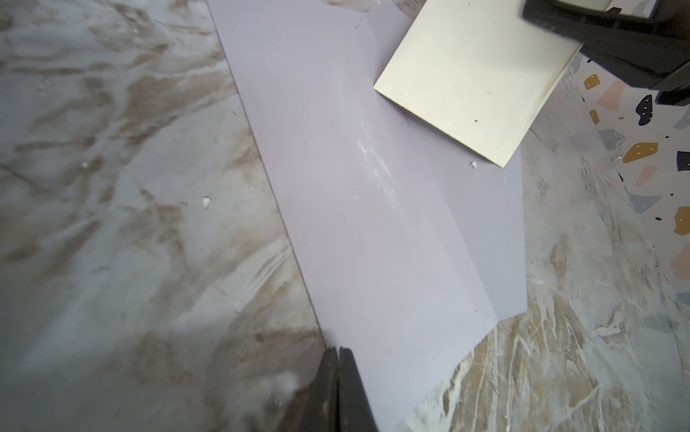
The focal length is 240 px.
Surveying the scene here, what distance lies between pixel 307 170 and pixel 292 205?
0.065 feet

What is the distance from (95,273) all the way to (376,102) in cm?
15.6

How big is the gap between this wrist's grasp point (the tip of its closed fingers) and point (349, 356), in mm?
11

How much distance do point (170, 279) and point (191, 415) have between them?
4.0 cm

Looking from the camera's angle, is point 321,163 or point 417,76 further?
point 417,76

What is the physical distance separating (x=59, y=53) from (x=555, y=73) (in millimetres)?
236

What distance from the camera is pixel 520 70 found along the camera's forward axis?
148 mm

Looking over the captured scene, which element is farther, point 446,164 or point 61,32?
point 446,164

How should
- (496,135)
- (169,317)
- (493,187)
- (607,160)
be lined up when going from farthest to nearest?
1. (607,160)
2. (493,187)
3. (496,135)
4. (169,317)

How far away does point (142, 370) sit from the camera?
0.239 feet

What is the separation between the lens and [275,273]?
3.87 inches

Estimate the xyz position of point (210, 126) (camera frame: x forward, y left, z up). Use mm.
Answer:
(102, 55, 40)

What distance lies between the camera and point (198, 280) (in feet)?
0.28

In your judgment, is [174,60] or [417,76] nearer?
[174,60]

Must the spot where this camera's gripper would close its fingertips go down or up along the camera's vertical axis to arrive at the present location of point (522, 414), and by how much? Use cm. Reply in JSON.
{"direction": "down", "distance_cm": 5.2}

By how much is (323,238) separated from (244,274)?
3.7 cm

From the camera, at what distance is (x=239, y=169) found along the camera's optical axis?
103 millimetres

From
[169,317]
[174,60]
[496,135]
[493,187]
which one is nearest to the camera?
[169,317]

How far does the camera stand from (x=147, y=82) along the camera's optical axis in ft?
0.31

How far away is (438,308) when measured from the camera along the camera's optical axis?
13.3 centimetres

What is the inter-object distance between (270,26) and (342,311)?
0.15 meters

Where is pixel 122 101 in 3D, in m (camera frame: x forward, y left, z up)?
(0.090, 0.081, 0.044)

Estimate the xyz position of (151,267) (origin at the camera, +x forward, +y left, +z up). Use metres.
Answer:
(0.080, 0.063, -0.012)

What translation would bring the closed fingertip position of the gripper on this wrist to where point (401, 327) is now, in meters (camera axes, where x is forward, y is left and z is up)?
(0.025, -0.031, 0.005)

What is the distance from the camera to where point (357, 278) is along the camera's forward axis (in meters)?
0.11

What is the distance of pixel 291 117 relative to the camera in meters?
0.12

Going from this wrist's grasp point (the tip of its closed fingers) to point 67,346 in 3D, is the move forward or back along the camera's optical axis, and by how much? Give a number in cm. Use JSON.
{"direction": "back", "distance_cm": 2.7}
